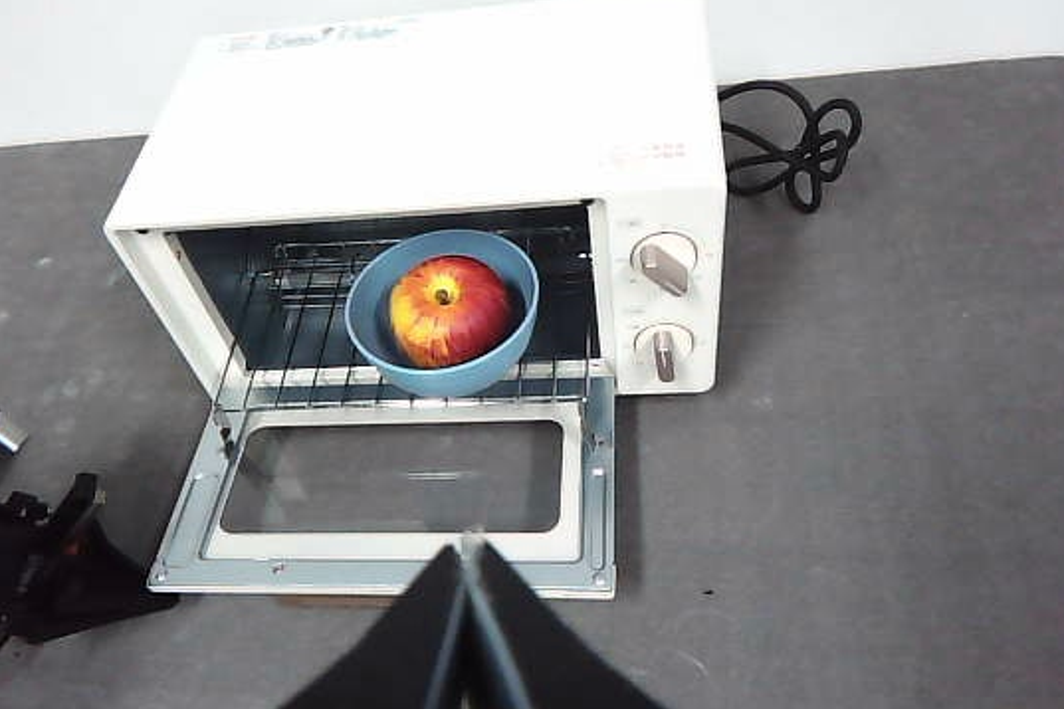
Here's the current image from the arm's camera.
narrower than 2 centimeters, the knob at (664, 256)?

No

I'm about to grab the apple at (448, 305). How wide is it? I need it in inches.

2.9 inches

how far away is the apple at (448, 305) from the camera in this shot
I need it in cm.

53.7 centimeters

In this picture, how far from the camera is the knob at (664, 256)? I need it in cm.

50.1 centimeters

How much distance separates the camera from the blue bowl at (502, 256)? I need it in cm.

56.6 centimeters

